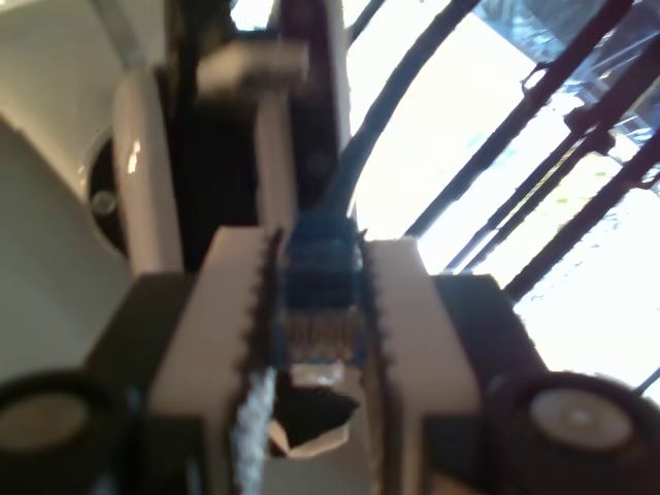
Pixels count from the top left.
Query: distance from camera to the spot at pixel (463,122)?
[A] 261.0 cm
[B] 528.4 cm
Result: A
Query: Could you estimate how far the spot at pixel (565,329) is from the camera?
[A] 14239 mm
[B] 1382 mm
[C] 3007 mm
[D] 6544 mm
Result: C
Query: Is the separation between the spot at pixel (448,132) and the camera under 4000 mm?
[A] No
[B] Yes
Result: B
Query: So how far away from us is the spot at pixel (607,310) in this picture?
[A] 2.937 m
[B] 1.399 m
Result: A
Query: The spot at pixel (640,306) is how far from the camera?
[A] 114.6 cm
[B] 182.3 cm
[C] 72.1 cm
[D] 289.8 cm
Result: D
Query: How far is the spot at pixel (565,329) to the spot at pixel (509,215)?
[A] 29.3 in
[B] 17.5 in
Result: A
